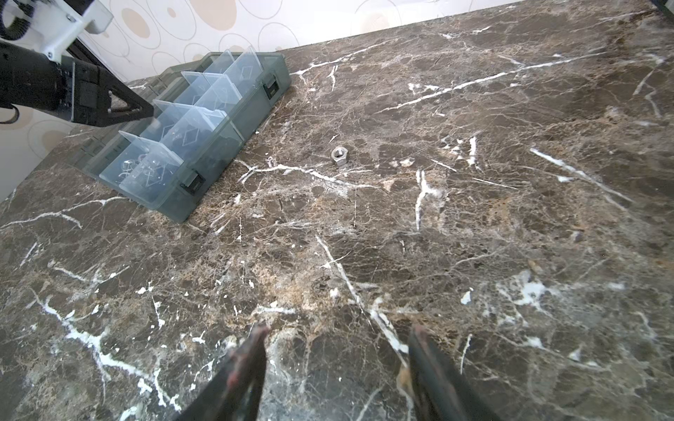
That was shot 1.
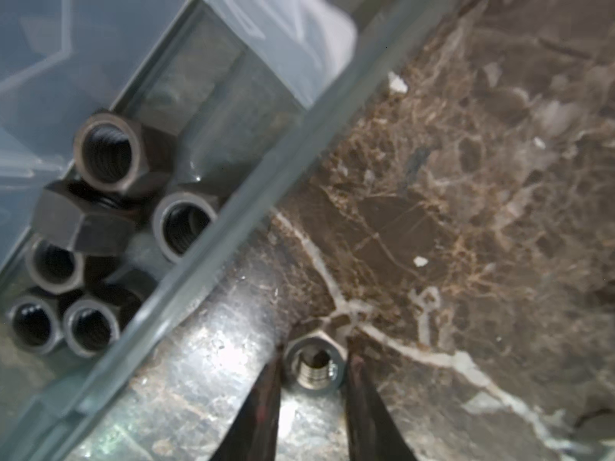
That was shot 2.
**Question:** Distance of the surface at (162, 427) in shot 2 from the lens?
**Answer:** 4.2 inches.

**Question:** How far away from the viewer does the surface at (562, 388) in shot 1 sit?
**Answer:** It's about 6.1 inches away.

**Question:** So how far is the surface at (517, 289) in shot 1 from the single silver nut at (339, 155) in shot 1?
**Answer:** Close to 8.8 inches.

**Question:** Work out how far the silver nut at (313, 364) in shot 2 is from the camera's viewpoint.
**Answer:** Looks like 3.8 inches.

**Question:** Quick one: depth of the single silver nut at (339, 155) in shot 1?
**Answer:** I'd estimate 12.2 inches.

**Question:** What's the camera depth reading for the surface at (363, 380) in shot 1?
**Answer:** 7.3 inches.

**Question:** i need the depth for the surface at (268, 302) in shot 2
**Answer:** About 3.8 inches from the camera.

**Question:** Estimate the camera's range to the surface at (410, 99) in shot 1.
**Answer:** Somewhere near 13.0 inches.

